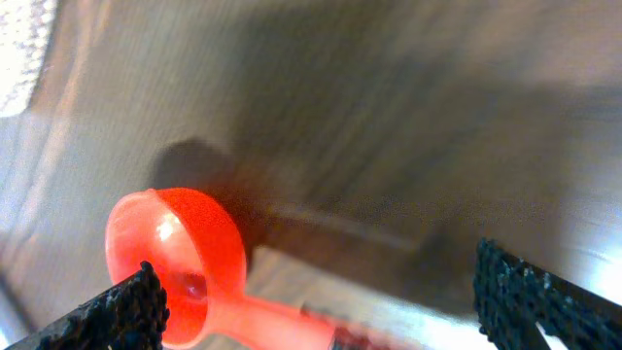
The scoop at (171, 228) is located 0.073 meters from the end effector's fingertips.
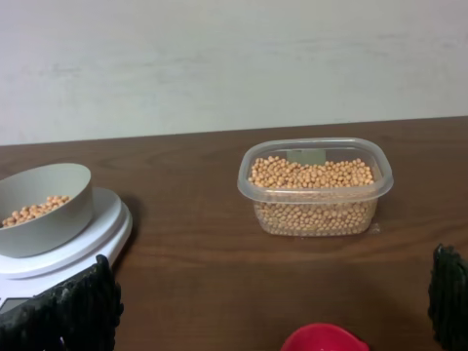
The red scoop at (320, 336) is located 0.150 meters from the end effector's fingertips.
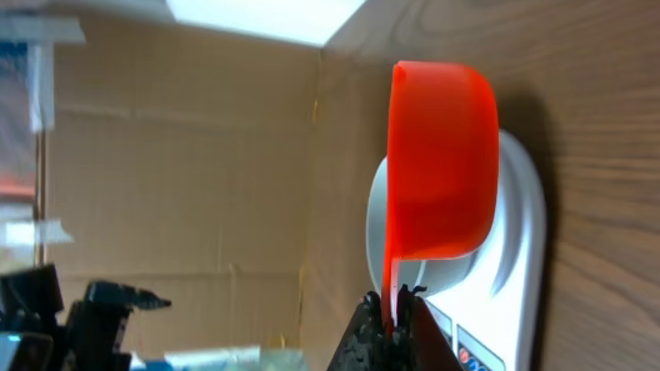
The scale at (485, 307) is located 0.224 meters from the end effector's fingertips.
